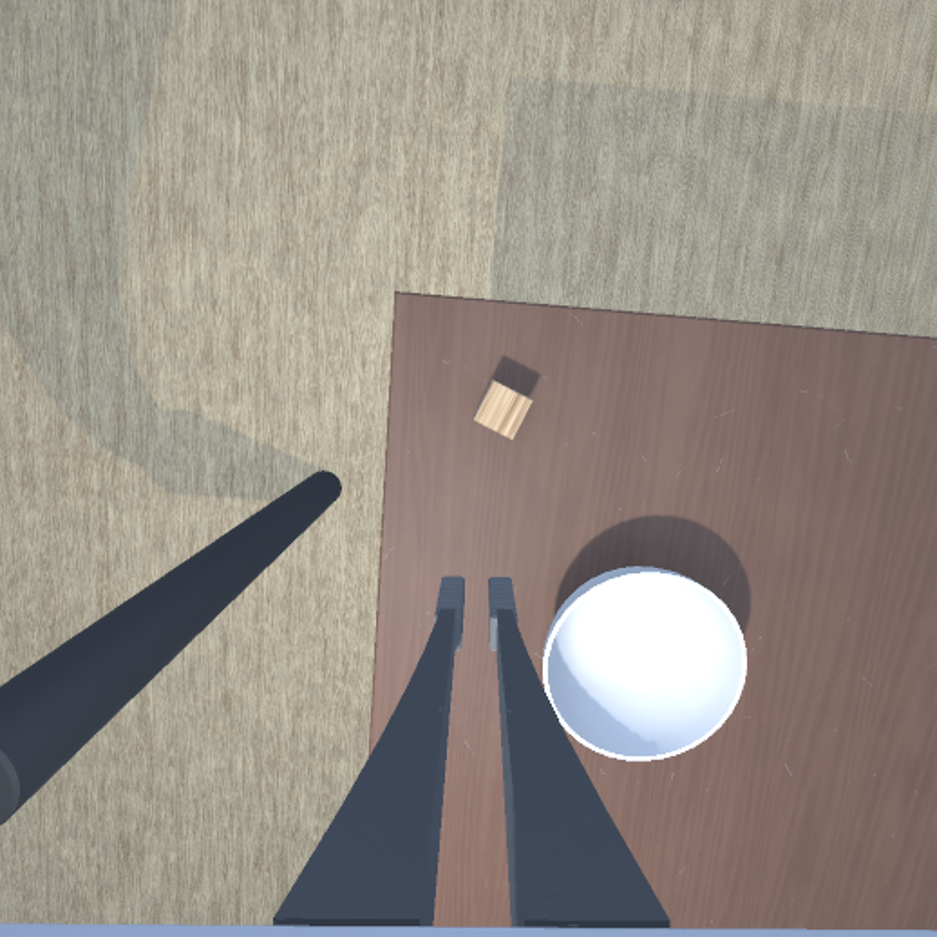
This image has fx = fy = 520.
(1) How far is the bowl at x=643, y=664 laterally from where the fingertips are?
Solution: right 0.128 m
(2) Which do the jaws come closer to, the block or the point at x=612, y=447?
Solution: the block
(3) How close are the fingertips to the point at x=681, y=494, distance-wise?
Solution: 0.284 m
(4) For the fingers to point straight at the point at x=520, y=348, how much horizontal and vertical travel is needed?
Solution: right 0.030 m, then up 0.079 m
(5) Given the gripper's current pointing direction, how far ahead of the fingertips is the bowl?
Solution: 0.237 m
(6) how much further does the gripper need to advance to be level with the point at x=520, y=348
Solution: 0.236 m
